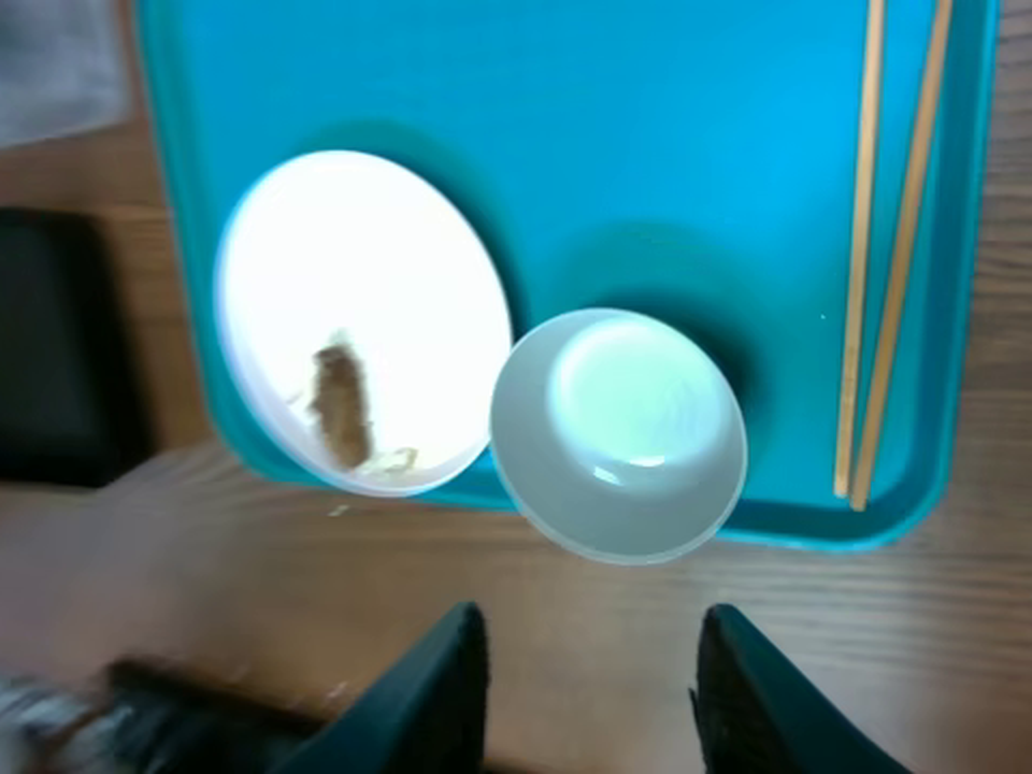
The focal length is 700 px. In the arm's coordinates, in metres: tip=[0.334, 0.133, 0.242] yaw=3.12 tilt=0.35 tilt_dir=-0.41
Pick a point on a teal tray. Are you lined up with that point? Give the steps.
Teal tray: pixel (631, 130)
Where the gripper would land: (767, 310)
Offset right in the image ~ -0.068 m
Offset up in the image ~ 0.079 m
Image right, in the arm's axes = (cos(yaw), sin(yaw)) = (cos(3.12), sin(3.12)) = (-1.000, 0.022)
Image up, in the arm's axes = (-sin(yaw), cos(yaw)) = (-0.022, -1.000)
Move = offset right * image right + offset up * image up = -0.068 * (-1.000, 0.022) + 0.079 * (-0.022, -1.000) = (0.066, -0.080) m
Target = tip + move = (0.334, 0.133) + (0.066, -0.080) = (0.400, 0.053) m
Length of the move = sqrt(0.066**2 + (-0.080)**2) = 0.104 m
Lined up (within 0.02 m)? 0.104 >= 0.02, so no
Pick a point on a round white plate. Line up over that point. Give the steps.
Round white plate: pixel (353, 261)
Where the gripper would land: (767, 310)
Offset right in the image ~ -0.220 m
Offset up in the image ~ 0.013 m
Image right, in the arm's axes = (cos(yaw), sin(yaw)) = (cos(3.12), sin(3.12)) = (-1.000, 0.022)
Image up, in the arm's axes = (-sin(yaw), cos(yaw)) = (-0.022, -1.000)
Move = offset right * image right + offset up * image up = -0.220 * (-1.000, 0.022) + 0.013 * (-0.022, -1.000) = (0.220, -0.018) m
Target = tip + move = (0.334, 0.133) + (0.220, -0.018) = (0.554, 0.115) m
Length of the move = sqrt(0.220**2 + (-0.018)**2) = 0.221 m
Lined up before moving (within 0.02 m)? 0.221 >= 0.02, so no
